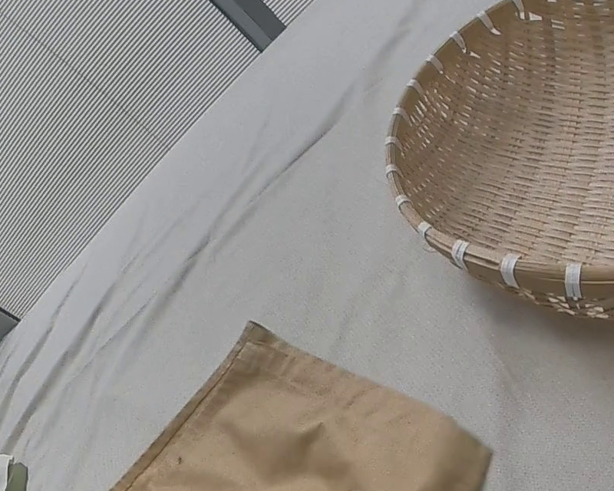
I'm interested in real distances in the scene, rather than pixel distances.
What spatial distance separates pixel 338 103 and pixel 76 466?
24.88 inches

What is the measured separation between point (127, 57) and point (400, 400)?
48.91 inches

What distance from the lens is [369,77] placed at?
0.581 meters

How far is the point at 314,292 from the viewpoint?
38.1cm

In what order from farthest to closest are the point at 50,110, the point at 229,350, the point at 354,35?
the point at 50,110 > the point at 354,35 > the point at 229,350

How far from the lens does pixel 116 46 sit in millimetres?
1079

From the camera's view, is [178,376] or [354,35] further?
[354,35]

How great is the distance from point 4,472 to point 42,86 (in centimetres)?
110.2

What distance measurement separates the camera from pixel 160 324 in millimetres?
512

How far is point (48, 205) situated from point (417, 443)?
1322mm

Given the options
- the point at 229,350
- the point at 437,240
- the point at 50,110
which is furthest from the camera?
the point at 50,110

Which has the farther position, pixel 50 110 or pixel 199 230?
pixel 50 110

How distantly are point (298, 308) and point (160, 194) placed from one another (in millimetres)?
635

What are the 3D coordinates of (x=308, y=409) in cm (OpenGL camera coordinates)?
(0.6, -12.2, -29.1)

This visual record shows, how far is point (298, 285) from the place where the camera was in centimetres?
40.0

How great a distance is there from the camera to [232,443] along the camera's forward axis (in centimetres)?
30.5

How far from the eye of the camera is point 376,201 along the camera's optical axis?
0.409 m

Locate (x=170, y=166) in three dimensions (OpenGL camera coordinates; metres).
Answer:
(-0.345, 0.214, -0.995)

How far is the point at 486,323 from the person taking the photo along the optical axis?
26.3 centimetres

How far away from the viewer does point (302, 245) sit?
17.28 inches

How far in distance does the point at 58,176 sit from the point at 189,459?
1.158 metres

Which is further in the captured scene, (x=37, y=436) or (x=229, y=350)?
(x=37, y=436)

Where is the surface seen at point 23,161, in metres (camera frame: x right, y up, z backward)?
(-0.883, 0.306, -1.058)
